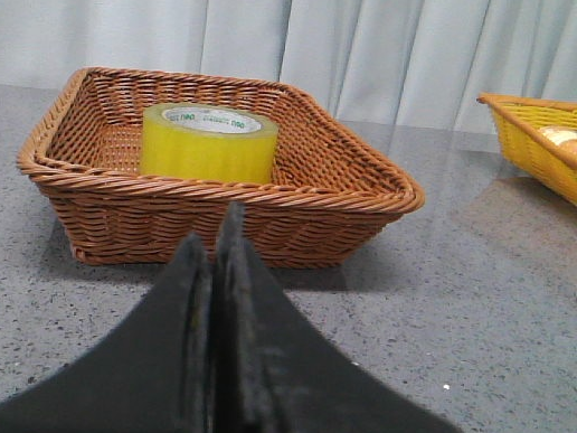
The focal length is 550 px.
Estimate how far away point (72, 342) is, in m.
0.26
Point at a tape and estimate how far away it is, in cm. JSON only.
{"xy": [198, 141], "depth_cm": 39.7}
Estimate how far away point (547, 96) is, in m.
0.84
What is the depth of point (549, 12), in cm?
80.1
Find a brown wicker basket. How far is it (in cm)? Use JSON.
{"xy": [304, 203], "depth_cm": 29.9}
